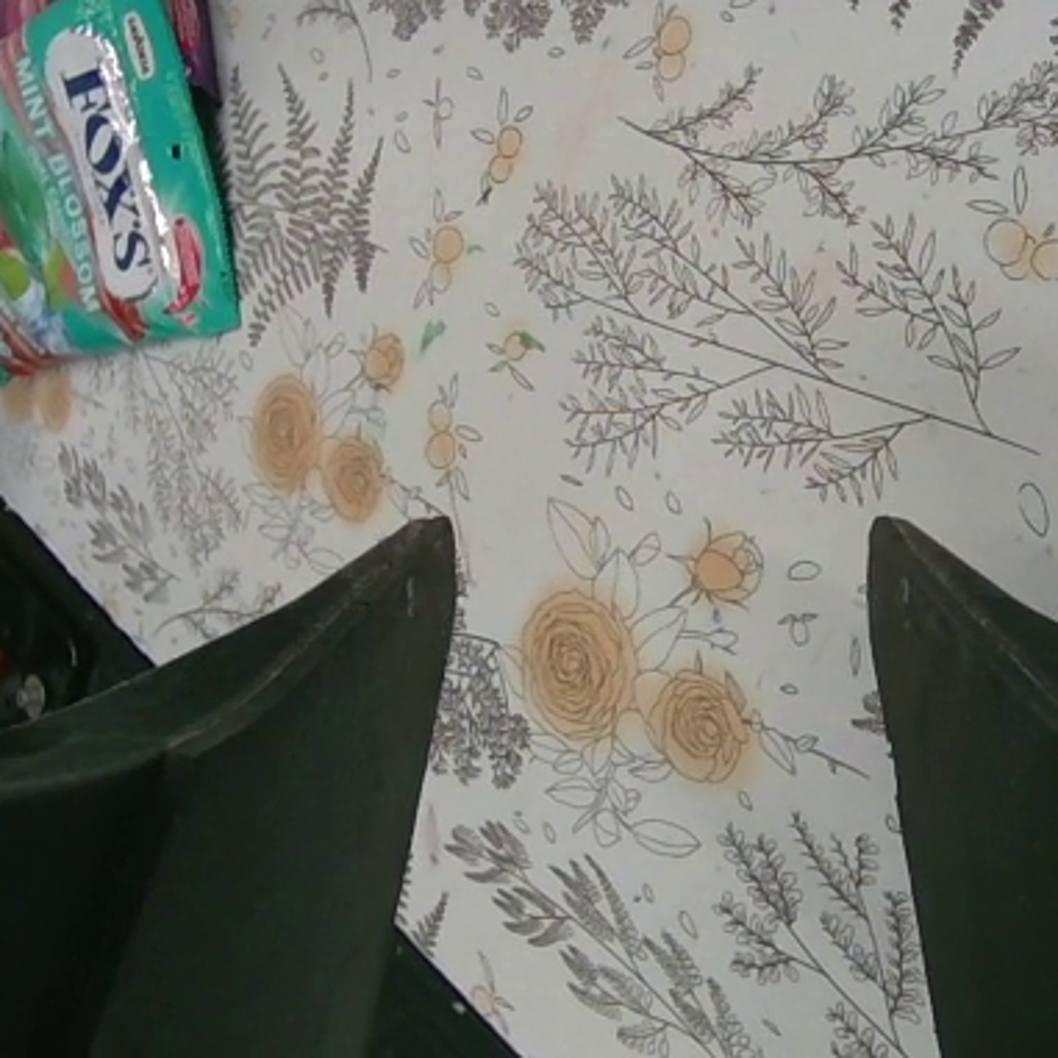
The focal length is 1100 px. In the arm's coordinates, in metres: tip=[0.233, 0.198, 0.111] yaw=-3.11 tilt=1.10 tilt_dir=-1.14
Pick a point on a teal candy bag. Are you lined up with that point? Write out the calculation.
Teal candy bag: pixel (59, 148)
Going straight down, the gripper lands at: (951, 528)
Gap right in the image ≈ -0.330 m
Gap up in the image ≈ 0.137 m
Image right, in the arm's axes = (cos(yaw), sin(yaw)) = (cos(-3.11), sin(-3.11)) = (-1.000, -0.032)
Image up, in the arm's axes = (-sin(yaw), cos(yaw)) = (0.032, -1.000)
Move = gap right × image right + gap up × image up = -0.330 × (-1.000, -0.032) + 0.137 × (0.032, -1.000) = (0.334, -0.126) m
Target = tip + move = (0.233, 0.198) + (0.334, -0.126) = (0.567, 0.072) m
Length of the move = √(0.334² + (-0.126)²) = 0.357 m
Lined up (within 0.02 m)? 0.357 ≥ 0.02, so no
